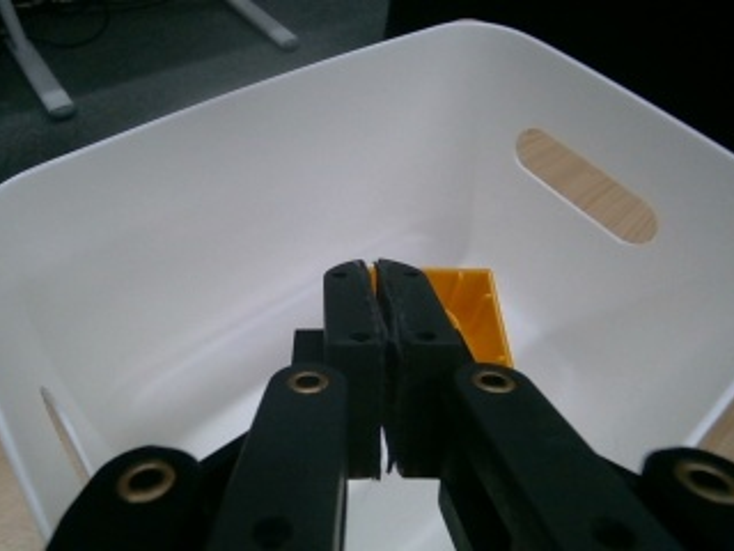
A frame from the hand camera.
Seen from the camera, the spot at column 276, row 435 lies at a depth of 2.4 inches.
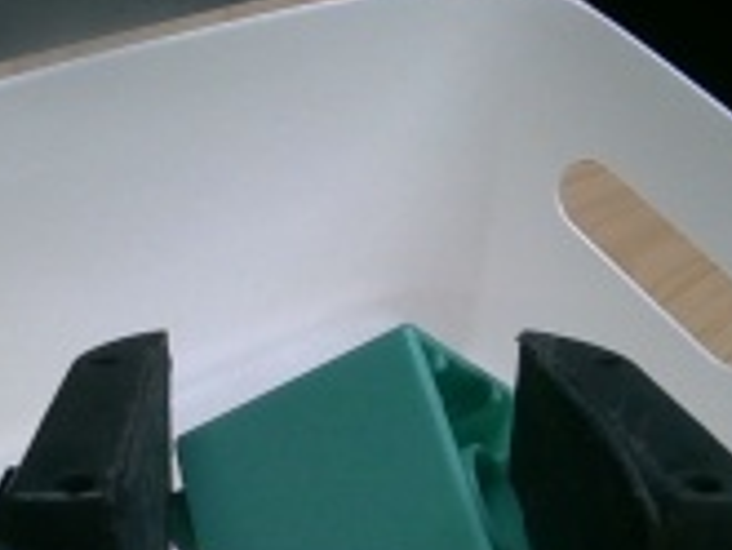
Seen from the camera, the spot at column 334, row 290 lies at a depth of 14.3 inches.
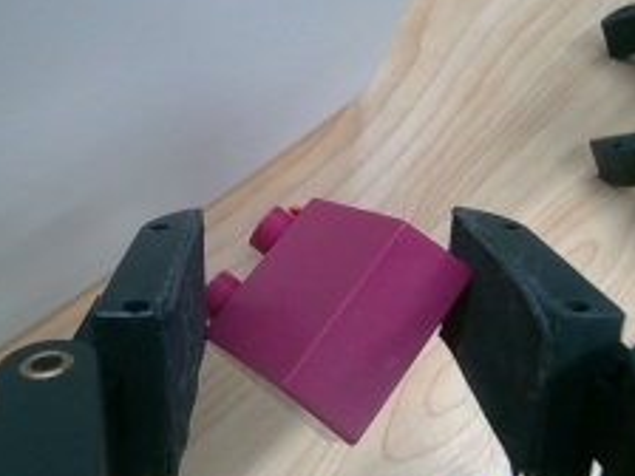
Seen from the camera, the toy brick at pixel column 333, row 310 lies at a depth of 3.6 inches.
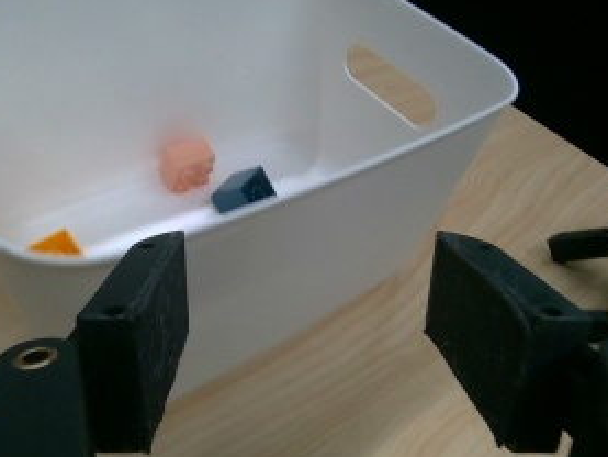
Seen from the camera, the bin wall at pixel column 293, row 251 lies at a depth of 7.6 inches.
